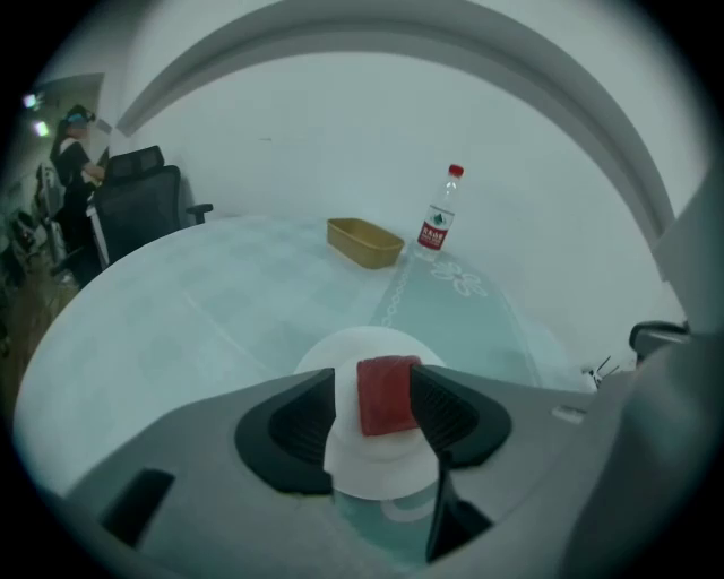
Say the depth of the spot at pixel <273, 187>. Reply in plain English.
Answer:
It's about 0.582 metres away.
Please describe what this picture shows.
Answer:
The picture shows a gripper positioned over a red item on a white plate, on a covered table that also holds a yellowish-brown container and a bottle, with an office chair and a person in the background.
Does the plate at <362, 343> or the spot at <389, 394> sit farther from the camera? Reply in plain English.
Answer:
The plate is more distant.
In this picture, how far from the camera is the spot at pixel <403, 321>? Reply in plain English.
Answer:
Its depth is about 0.224 metres.
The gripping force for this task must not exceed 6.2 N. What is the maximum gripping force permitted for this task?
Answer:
The maximum permitted gripping force is 6.2 N.
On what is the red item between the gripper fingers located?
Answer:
On the white plate.
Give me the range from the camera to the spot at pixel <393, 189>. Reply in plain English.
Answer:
About 0.513 metres from the camera.
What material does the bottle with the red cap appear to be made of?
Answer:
The bottle appears to be made of clear plastic.
